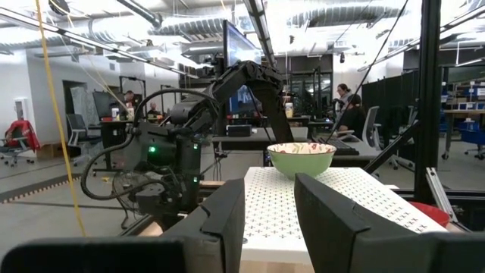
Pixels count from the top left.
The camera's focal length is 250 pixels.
Seen from the wrist camera, the bowl at (297, 158) is offset from the fingertips by 74mm right.
The approach depth from the fingertips to the bowl at (297, 158) is about 261mm.
